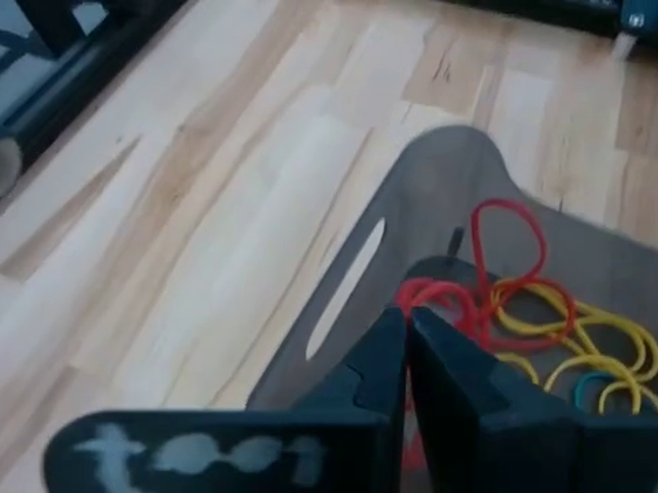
camera depth of the point at (418, 196) (cm): 24.2
line length the point at (422, 125) to the point at (610, 32) (cm): 15.7
the point at (610, 32) farther than the point at (283, 207) by (cm): 4.2
lens-to-point at (390, 197) distance (cm): 24.3
spatial distance the point at (418, 196) to the point at (376, 170) (cm): 3.0
the point at (538, 232) depth estimate (cm): 22.3
